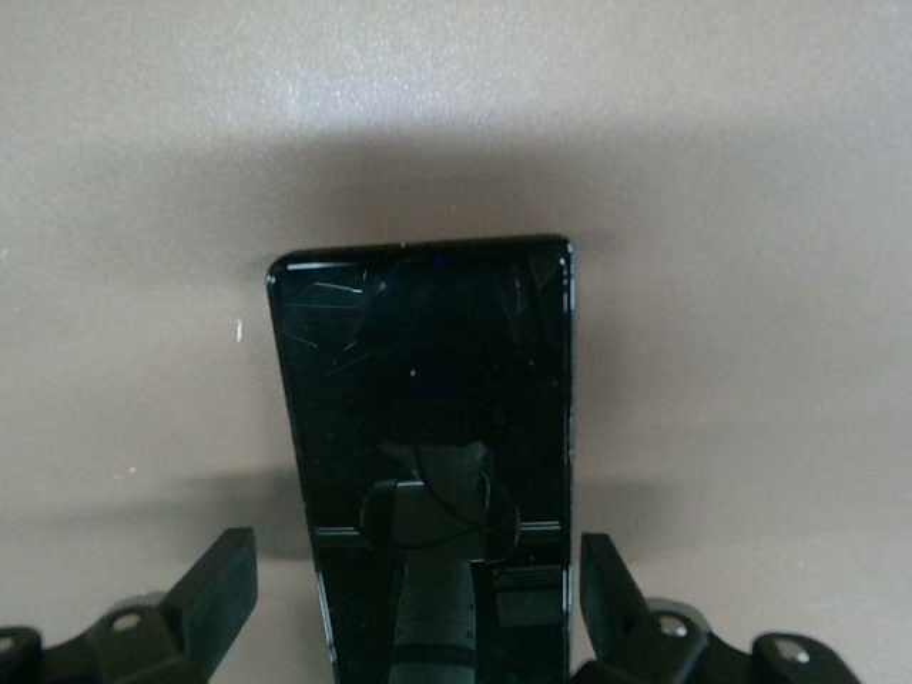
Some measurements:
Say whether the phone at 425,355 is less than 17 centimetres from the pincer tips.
yes
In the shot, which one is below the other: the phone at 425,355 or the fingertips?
the fingertips
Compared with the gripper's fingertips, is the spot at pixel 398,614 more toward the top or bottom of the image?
bottom
